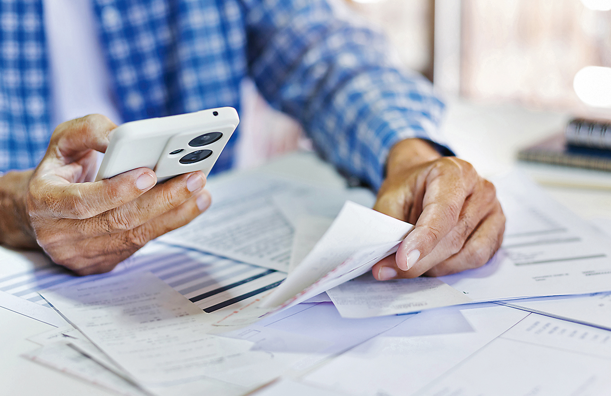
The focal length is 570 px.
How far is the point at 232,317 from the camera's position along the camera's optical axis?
480mm

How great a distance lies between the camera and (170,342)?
44 centimetres

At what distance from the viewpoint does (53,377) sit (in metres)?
0.42

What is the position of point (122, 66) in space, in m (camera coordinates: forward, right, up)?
(1.02, -0.32, 0.23)

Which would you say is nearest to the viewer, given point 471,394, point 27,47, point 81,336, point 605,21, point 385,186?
point 471,394

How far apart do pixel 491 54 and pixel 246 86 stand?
2499 millimetres

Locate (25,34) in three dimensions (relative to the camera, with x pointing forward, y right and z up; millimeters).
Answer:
(966, -463, 270)

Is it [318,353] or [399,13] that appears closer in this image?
[318,353]

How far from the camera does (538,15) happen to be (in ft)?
11.3

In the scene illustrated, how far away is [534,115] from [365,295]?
84cm

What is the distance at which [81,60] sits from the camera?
41.0 inches

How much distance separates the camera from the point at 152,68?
1053mm

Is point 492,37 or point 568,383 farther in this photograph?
point 492,37

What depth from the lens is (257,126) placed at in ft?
6.29

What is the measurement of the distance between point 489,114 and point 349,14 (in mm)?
371

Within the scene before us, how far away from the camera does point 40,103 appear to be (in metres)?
0.99

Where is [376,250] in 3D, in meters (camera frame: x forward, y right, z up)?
(0.45, 0.06, -0.04)

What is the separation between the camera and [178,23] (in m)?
1.05

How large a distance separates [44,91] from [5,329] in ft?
2.04

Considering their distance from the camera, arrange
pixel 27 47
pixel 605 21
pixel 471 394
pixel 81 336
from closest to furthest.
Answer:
pixel 471 394
pixel 81 336
pixel 27 47
pixel 605 21

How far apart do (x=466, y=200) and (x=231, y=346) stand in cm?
29

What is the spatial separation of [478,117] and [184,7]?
0.63 m

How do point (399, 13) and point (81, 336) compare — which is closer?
point (81, 336)
